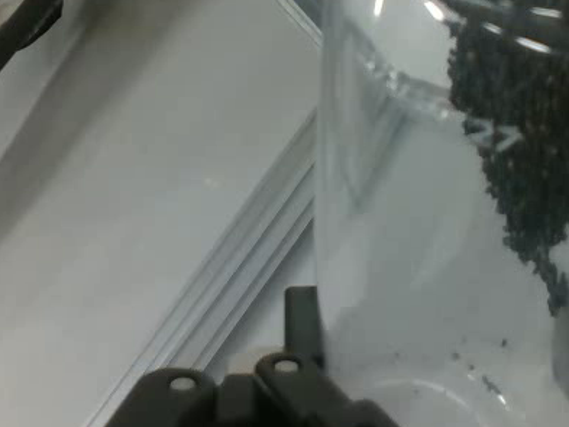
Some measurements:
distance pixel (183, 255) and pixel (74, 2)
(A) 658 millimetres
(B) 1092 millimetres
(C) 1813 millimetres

B

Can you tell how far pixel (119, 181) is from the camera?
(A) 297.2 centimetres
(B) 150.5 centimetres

B

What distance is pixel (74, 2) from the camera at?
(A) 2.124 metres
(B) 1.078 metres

A

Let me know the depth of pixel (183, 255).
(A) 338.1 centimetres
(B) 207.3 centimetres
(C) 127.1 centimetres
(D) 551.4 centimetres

C

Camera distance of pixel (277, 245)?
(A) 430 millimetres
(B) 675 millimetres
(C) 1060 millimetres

C

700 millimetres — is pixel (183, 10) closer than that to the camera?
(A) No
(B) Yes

A

